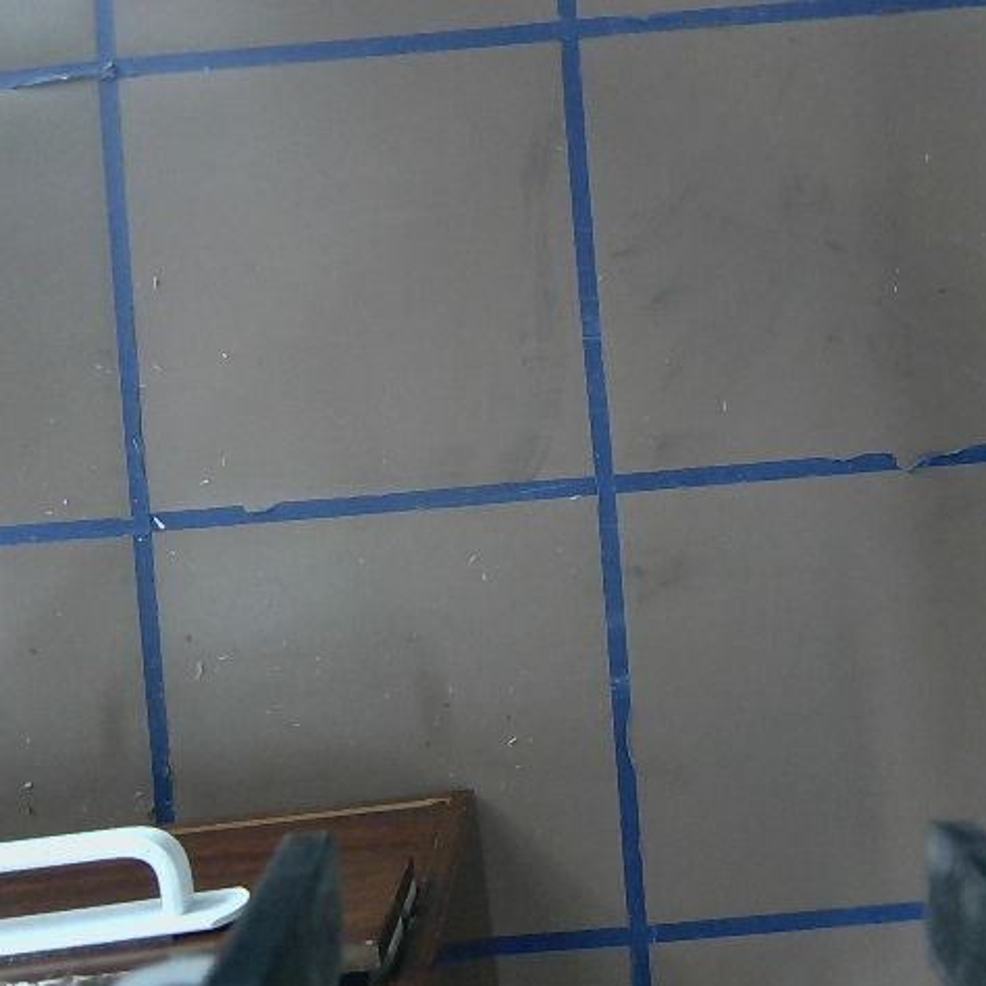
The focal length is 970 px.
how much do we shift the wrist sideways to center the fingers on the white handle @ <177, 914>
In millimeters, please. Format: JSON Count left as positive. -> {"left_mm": 159}
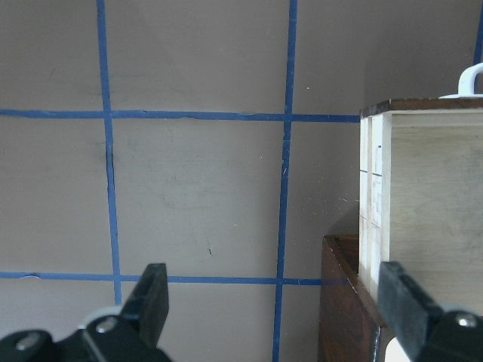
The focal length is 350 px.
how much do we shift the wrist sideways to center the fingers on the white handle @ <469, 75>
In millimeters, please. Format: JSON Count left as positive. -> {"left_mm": -192}
